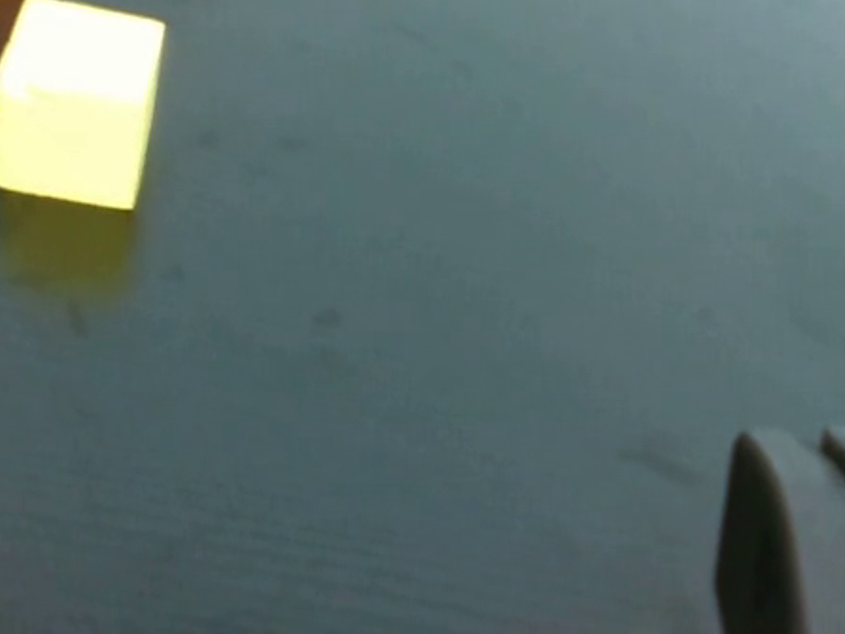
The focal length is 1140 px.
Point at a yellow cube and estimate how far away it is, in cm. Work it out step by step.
Position in the image: (76, 80)
Endpoints: (55, 197), (90, 7)
Size in the image = √((90 - 55)² + (197 - 7)²) = 193 px
Physical size ≈ 4.9 cm
Distance = focal length · physical size / size in the image = 1140 · 4.9 / 193 = 28.9 cm
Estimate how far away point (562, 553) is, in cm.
24.9
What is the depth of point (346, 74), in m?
0.360
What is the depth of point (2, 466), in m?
0.233
